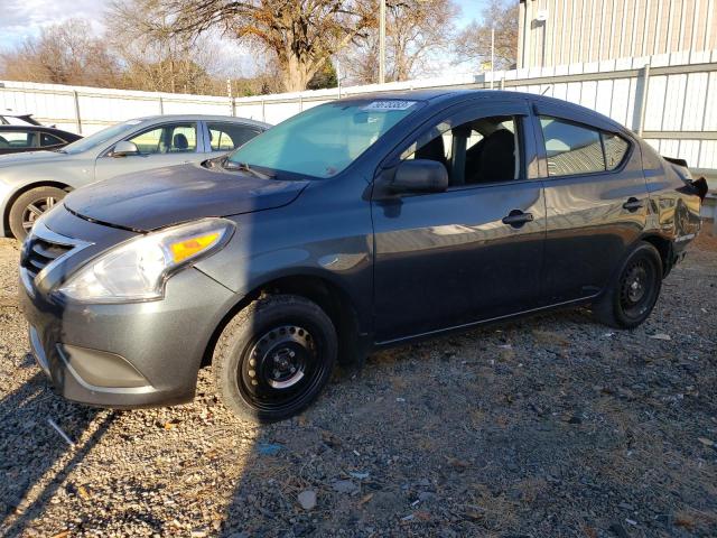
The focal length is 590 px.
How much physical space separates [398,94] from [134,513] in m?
2.84

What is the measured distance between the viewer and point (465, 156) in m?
3.77

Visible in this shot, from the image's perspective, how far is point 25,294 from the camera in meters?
2.87

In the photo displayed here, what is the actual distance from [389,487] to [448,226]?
1458mm

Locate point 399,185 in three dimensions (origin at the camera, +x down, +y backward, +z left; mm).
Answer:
(-441, -3113, -216)

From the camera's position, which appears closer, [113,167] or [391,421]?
[391,421]

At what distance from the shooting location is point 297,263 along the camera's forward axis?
2.84m

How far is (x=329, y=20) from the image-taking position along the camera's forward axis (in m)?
27.6

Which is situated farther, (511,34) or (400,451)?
(511,34)

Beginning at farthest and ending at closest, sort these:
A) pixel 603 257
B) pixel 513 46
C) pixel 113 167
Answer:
pixel 513 46
pixel 113 167
pixel 603 257

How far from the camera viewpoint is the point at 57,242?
9.10 feet

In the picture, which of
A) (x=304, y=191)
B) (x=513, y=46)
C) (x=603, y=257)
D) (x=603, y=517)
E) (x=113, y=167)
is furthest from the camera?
(x=513, y=46)

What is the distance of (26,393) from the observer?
3.28 metres

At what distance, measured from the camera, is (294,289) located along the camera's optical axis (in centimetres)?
302

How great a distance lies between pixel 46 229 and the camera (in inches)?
117

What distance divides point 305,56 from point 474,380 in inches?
1048

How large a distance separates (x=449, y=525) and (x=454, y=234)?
1.59 metres

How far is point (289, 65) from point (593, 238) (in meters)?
25.7

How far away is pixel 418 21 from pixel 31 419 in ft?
105

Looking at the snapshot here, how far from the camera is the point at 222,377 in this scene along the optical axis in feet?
9.30

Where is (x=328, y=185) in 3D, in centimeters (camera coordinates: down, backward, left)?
(-43, -306, 15)

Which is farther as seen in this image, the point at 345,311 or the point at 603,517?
the point at 345,311

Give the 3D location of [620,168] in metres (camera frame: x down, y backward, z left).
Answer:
(-0.73, -4.26, -1.89)
